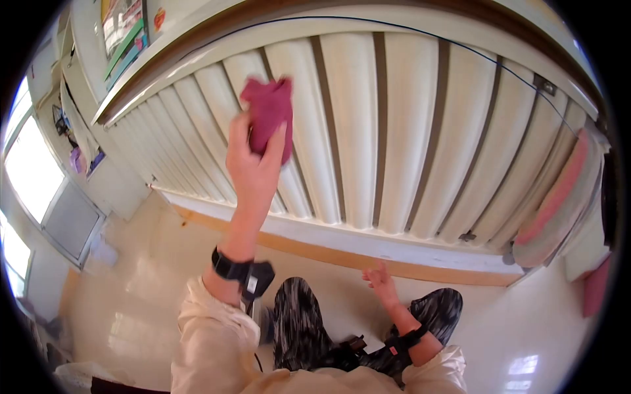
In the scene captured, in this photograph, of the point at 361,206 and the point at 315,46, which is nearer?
the point at 315,46

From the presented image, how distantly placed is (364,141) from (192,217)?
4.956 ft

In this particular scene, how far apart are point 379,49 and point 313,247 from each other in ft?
2.488

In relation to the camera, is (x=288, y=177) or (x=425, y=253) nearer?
(x=288, y=177)

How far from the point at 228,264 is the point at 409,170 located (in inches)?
13.12

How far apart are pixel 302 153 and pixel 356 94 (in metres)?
0.166

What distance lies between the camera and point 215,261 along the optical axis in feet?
0.860

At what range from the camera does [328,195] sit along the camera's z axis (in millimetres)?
471

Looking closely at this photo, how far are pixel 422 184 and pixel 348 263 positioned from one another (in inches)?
22.69

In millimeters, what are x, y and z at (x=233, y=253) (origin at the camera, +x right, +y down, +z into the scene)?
(-105, 76, 260)

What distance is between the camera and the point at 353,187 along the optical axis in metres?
0.421

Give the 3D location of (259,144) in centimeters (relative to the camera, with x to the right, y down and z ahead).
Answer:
(-5.5, -6.1, 21.8)

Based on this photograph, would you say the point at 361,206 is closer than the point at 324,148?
No

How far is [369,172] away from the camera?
37.1 cm

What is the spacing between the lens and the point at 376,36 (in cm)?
18.1

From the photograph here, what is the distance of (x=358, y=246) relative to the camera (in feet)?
2.805

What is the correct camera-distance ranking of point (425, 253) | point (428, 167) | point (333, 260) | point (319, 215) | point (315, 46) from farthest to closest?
point (333, 260) → point (425, 253) → point (319, 215) → point (428, 167) → point (315, 46)

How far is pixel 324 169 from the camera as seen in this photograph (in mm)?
409

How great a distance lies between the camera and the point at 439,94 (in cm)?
20.7

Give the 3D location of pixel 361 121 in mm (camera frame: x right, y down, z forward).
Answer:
(82, -122, 292)

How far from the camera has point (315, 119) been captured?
0.319 metres

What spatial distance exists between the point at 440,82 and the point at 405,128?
0.095 m

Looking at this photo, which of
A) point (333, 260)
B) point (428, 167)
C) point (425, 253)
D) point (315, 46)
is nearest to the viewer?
point (315, 46)
